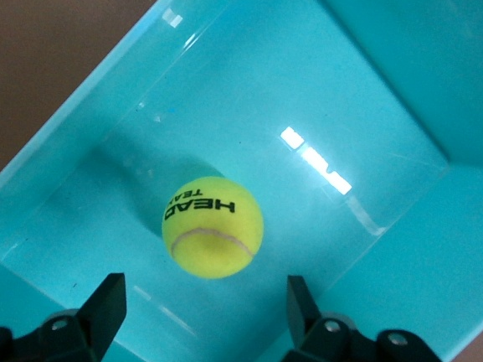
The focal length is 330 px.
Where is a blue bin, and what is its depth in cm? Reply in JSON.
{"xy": [331, 88], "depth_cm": 24.4}
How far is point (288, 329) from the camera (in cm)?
27.9
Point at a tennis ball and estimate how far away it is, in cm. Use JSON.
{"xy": [212, 219], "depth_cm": 18.1}
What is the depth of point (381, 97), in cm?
25.2
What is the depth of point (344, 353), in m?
0.098
